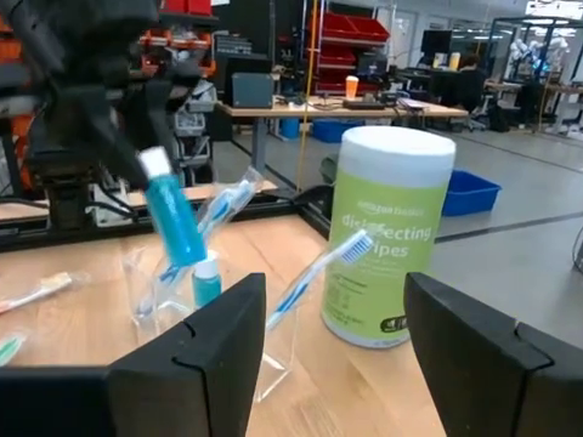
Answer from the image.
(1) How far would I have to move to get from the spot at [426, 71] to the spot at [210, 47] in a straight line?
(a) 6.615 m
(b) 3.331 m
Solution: b
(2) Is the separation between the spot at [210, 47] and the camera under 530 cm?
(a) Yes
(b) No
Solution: a
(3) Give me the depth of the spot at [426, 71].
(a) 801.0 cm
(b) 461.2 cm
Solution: b
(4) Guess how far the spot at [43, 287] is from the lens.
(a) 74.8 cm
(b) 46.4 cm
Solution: b
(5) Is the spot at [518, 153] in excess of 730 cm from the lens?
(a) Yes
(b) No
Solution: b
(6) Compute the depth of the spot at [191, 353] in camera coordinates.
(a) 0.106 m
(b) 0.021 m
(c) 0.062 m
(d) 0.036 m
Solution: c
